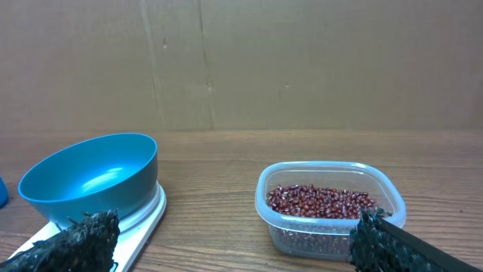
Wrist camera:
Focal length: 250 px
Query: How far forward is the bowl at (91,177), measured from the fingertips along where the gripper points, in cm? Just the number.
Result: 25.4
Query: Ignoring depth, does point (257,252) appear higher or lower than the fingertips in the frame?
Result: Lower
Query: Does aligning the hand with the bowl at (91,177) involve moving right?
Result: No
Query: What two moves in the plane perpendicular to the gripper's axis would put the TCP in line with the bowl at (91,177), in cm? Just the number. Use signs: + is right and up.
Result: -24.0, -15.4
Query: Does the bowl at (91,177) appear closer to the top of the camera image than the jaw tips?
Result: Yes
